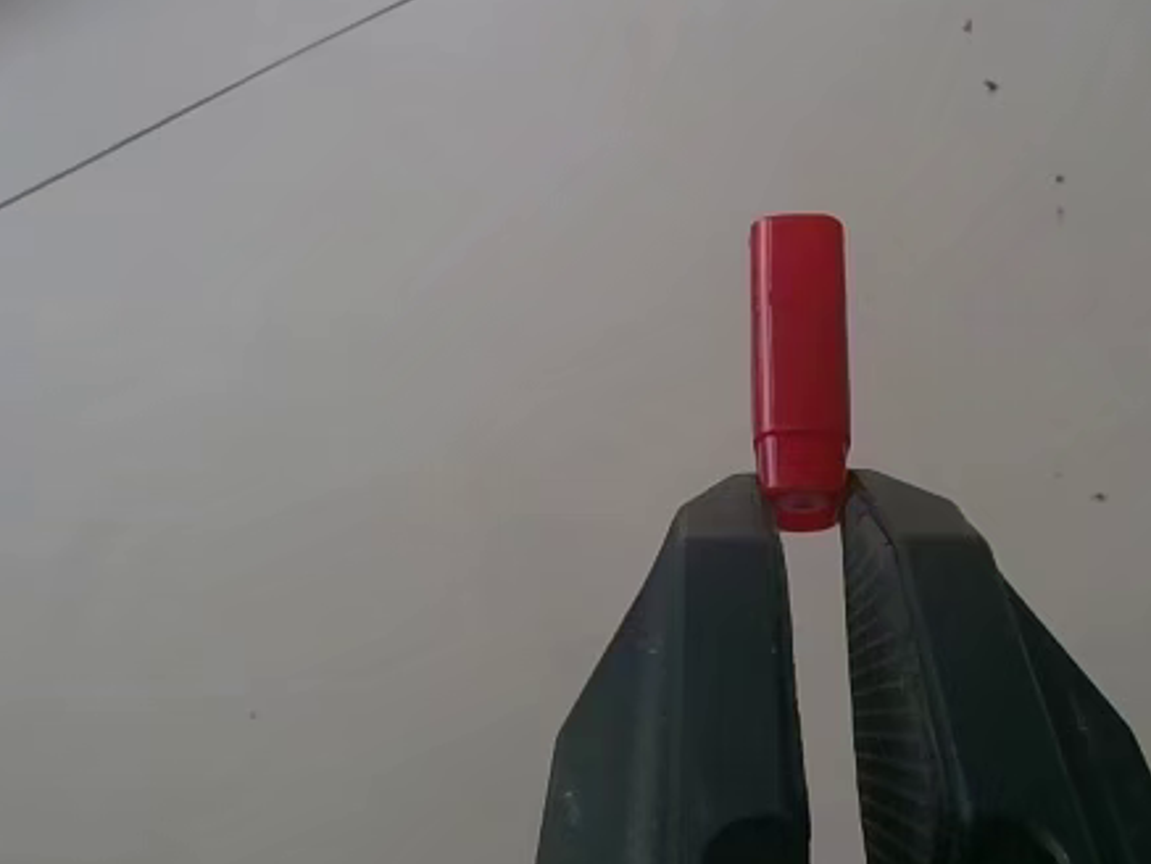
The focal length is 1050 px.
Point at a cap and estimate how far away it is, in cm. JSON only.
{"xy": [799, 370], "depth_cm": 10.1}
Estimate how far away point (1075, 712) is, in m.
0.067
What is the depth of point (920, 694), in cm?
6.6
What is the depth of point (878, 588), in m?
0.079
